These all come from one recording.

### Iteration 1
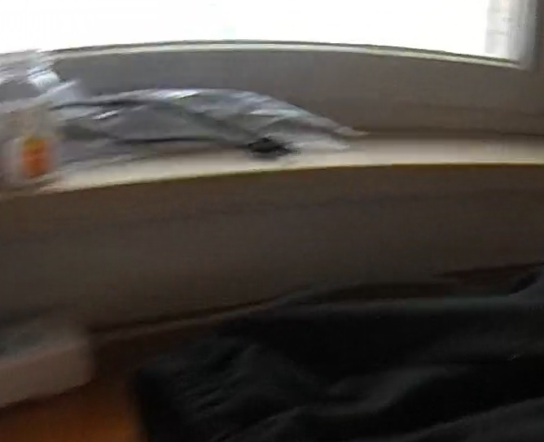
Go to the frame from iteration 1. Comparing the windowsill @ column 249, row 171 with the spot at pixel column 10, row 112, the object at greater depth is the windowsill @ column 249, row 171.
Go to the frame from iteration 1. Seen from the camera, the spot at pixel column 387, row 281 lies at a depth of 50.7 cm.

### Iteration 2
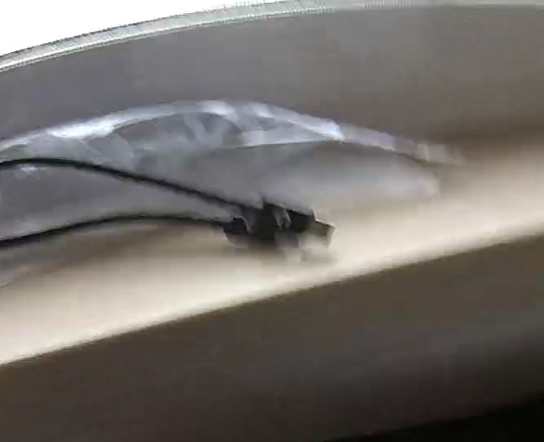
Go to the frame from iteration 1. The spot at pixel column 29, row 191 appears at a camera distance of 34.9 cm.

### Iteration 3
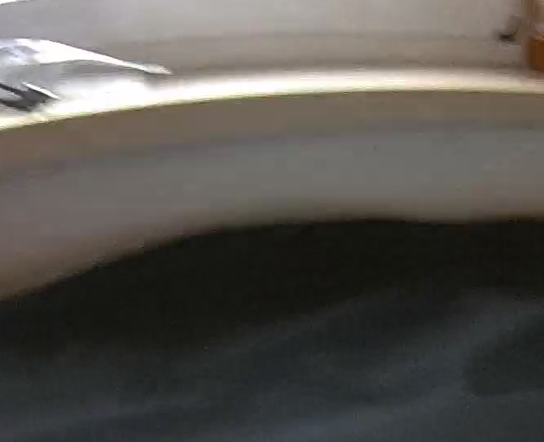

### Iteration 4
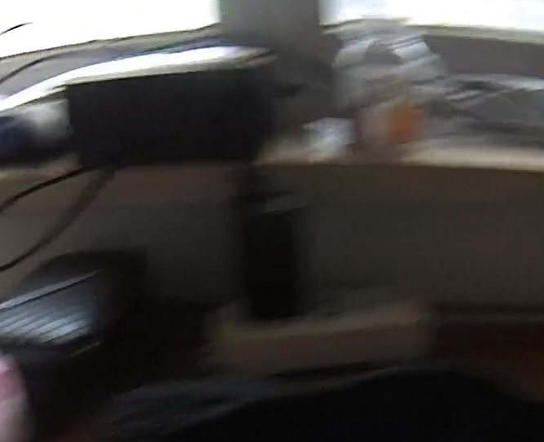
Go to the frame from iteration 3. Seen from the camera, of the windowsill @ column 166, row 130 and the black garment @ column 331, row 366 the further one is the windowsill.
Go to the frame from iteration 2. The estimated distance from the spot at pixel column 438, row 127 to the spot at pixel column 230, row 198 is 15.4 cm.
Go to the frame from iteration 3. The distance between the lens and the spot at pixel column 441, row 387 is 25.0 cm.
